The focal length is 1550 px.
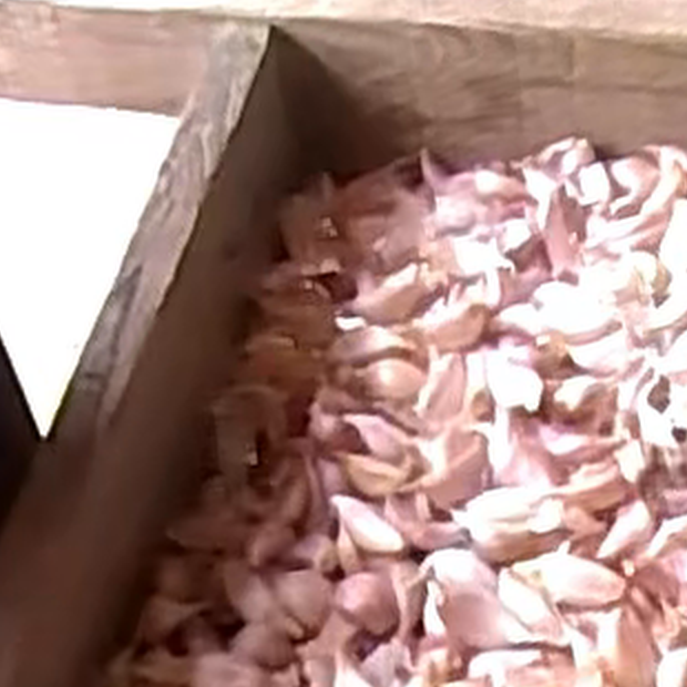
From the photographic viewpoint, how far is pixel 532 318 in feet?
1.49

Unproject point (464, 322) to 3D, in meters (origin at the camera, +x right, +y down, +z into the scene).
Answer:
(0.036, -0.006, 0.461)

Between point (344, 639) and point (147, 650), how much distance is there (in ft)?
0.17

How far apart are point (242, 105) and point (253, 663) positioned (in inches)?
6.41

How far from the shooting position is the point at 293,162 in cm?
52.6

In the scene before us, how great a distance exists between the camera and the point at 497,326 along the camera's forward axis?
461 millimetres

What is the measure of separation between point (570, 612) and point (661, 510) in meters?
0.04

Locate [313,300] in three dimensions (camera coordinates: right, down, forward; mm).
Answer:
(-9, -14, 496)

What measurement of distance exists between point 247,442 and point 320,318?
45 mm

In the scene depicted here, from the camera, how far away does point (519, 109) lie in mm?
497

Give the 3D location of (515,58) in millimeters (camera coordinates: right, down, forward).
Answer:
(53, -88, 475)

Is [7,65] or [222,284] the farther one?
[7,65]

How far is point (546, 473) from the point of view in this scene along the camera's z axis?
1.355 feet

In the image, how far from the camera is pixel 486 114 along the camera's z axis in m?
0.50

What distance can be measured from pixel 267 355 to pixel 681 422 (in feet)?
0.47

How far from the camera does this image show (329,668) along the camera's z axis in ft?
1.30

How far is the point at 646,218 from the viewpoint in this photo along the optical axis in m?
0.47

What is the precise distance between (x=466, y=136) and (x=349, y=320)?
0.08 meters

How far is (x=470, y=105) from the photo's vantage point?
49.7 cm
